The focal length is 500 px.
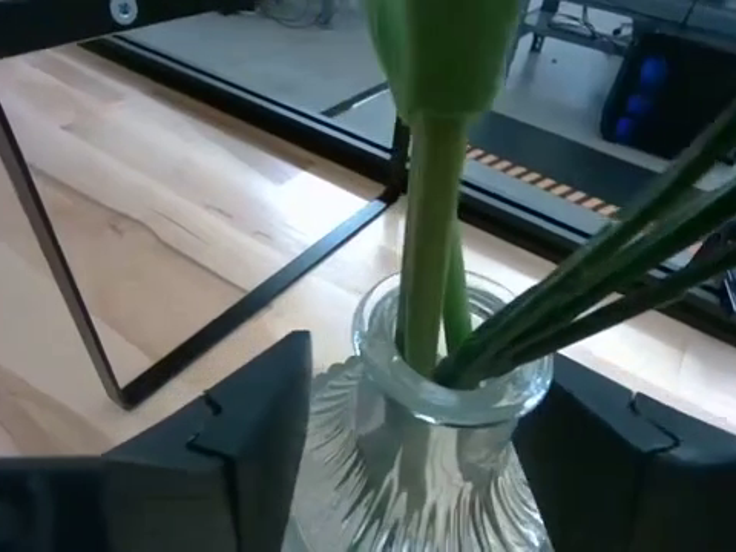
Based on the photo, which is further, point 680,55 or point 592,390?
point 680,55

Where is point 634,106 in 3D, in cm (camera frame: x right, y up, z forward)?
(114.1, 72.6, 211.1)

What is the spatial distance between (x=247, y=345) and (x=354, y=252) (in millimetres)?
85

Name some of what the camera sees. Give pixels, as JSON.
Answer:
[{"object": "ribbed glass vase", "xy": [451, 402]}]

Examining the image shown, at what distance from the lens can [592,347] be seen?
240 mm

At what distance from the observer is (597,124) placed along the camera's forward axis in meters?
2.31

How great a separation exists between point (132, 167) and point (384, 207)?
16.6cm

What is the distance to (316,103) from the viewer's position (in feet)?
7.14

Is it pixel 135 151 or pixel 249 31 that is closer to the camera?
pixel 135 151

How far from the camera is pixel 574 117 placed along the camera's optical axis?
93.22 inches

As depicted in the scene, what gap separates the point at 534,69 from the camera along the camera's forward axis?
9.190 ft

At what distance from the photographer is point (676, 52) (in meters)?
1.93

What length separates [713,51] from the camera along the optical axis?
1.85 m

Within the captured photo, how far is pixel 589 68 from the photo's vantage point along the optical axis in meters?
2.86

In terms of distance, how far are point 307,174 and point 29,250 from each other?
166 millimetres

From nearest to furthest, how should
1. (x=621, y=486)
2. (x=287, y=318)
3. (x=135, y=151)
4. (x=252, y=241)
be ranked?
(x=621, y=486) → (x=287, y=318) → (x=252, y=241) → (x=135, y=151)

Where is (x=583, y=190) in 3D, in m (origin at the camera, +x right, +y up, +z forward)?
(0.819, 0.324, 1.882)

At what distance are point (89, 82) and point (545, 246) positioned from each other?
14.97 inches
